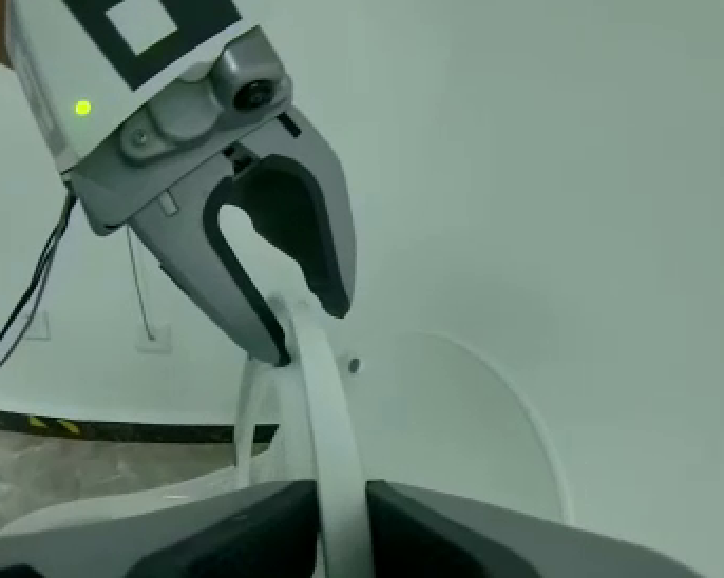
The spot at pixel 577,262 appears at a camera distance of 415 millimetres.
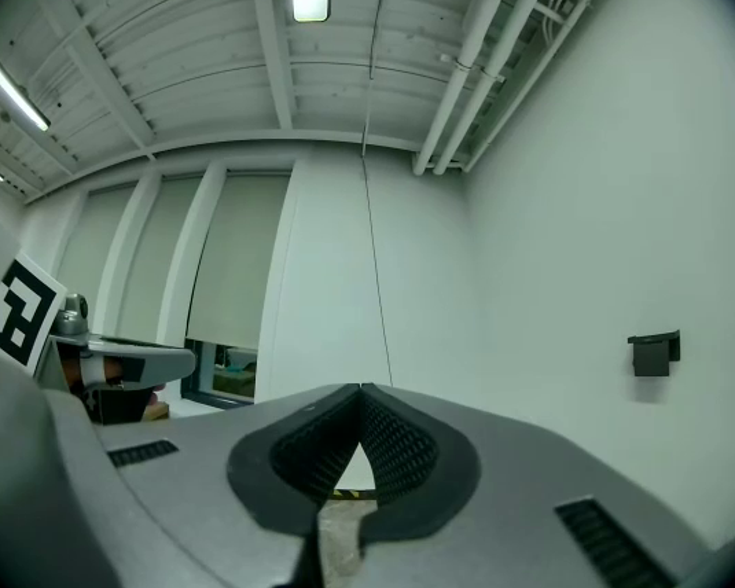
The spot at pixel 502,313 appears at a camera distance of 1251 millimetres.
